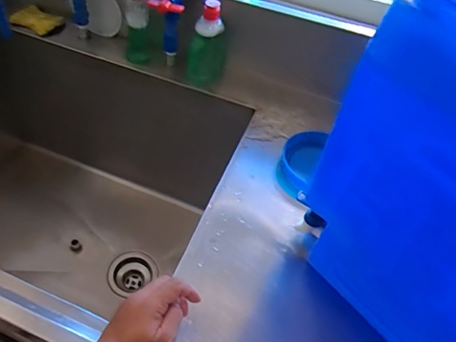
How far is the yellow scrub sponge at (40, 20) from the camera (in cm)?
93.0
